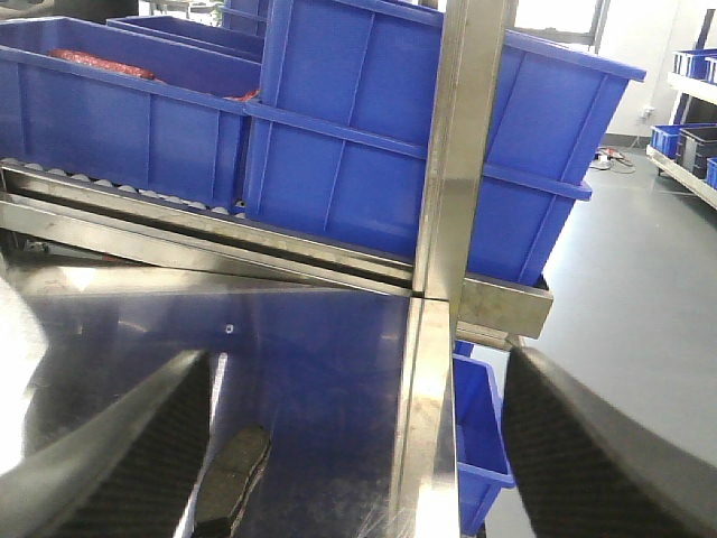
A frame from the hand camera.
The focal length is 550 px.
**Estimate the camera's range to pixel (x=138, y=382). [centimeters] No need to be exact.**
~53 cm

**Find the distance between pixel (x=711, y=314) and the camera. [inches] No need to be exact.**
~100 in

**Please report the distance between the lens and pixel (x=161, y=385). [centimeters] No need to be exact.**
~10 cm

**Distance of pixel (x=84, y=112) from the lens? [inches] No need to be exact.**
~32 in

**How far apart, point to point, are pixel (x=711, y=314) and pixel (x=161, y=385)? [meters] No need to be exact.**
~2.96 m

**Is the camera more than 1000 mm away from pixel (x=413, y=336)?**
no

